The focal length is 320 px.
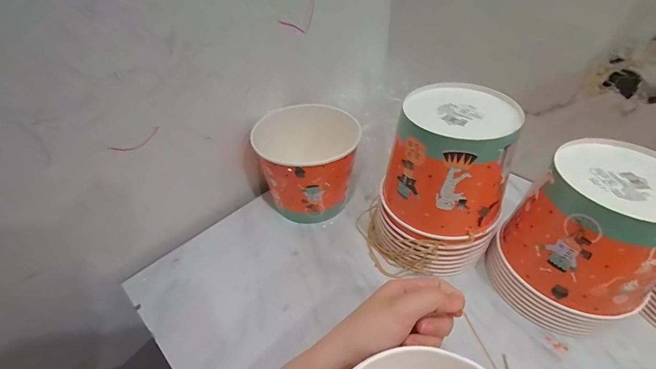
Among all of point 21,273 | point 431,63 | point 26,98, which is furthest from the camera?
point 431,63

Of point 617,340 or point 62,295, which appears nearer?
point 617,340

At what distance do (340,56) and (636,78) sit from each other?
419 mm

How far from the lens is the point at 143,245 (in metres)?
0.498

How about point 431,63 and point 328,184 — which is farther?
point 431,63

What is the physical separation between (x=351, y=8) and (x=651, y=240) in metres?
0.501

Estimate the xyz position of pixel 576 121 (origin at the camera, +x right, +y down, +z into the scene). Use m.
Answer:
(0.375, -0.095, 0.490)

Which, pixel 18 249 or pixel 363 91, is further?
pixel 363 91

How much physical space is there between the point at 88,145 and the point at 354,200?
0.379 meters

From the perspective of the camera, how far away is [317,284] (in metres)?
0.445

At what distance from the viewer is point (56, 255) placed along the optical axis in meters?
0.413

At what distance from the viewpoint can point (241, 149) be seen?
53.3 centimetres

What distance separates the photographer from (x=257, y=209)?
1.811ft

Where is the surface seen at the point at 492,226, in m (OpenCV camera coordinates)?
(0.208, 0.053, 0.410)

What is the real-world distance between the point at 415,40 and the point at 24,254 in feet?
2.333

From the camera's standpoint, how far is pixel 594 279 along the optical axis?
32.8cm

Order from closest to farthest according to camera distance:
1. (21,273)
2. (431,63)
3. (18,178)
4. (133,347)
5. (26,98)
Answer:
(26,98) → (18,178) → (21,273) → (133,347) → (431,63)

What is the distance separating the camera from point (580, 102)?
471 mm

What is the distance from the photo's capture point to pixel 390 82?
68.0 centimetres

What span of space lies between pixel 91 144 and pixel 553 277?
0.541 metres

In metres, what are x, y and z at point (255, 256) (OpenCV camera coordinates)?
(-0.109, 0.109, 0.491)

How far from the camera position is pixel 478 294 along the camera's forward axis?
417mm

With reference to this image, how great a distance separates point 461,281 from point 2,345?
23.08 inches
